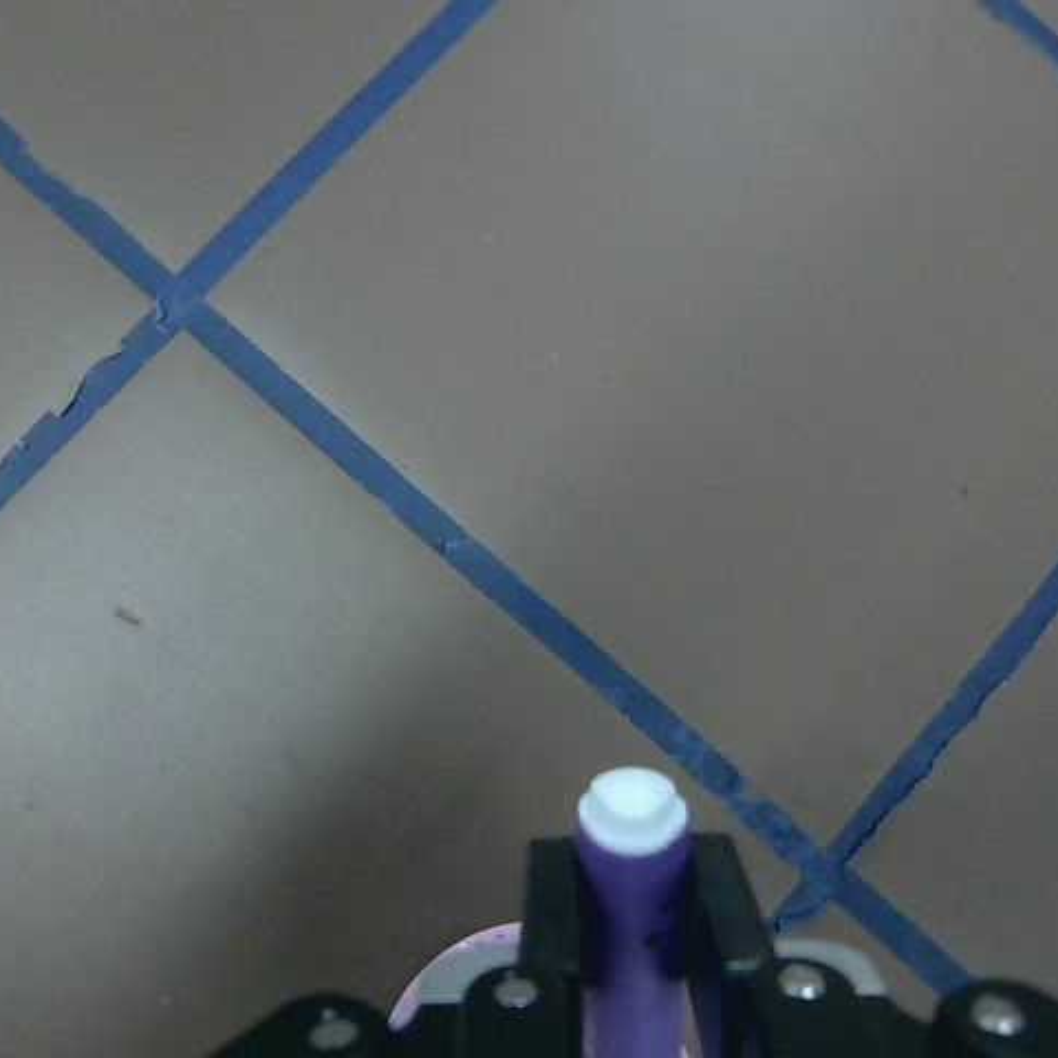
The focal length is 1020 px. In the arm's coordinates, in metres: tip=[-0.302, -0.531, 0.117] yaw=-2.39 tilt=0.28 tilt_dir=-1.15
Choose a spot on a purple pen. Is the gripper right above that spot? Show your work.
Purple pen: at (635, 847)
Where the gripper would land: (629, 899)
Offset right in the picture ≈ 0.000 m
Offset up in the picture ≈ 0.010 m
Picture right, in the arm's axes = (cos(yaw), sin(yaw)) = (cos(-2.39), sin(-2.39)) = (-0.731, -0.683)
Picture up, in the arm's axes = (-sin(yaw), cos(yaw)) = (0.683, -0.731)
Move = offset right × picture right + offset up × picture up = 0.000 × (-0.731, -0.683) + 0.010 × (0.683, -0.731) = (0.007, -0.007) m
New position = tip + move = (-0.302, -0.531) + (0.007, -0.007) = (-0.295, -0.538) m
Length of the move = √(0.007² + (-0.007)²) = 0.010 m
Lined up (within 0.02 m)? 0.010 < 0.02, so yes
